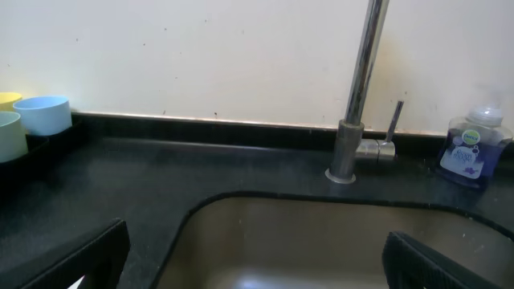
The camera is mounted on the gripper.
<question>With pixel x growing to the right, is the x of the soap bottle @ x=479, y=139 minus the x of the faucet positive or negative?</question>
<answer>Positive.</answer>
<question>If the soap bottle @ x=479, y=139 is nudged a bit to the right in the camera view, does the horizontal gap between it and the faucet shrink?</question>
<answer>No.</answer>
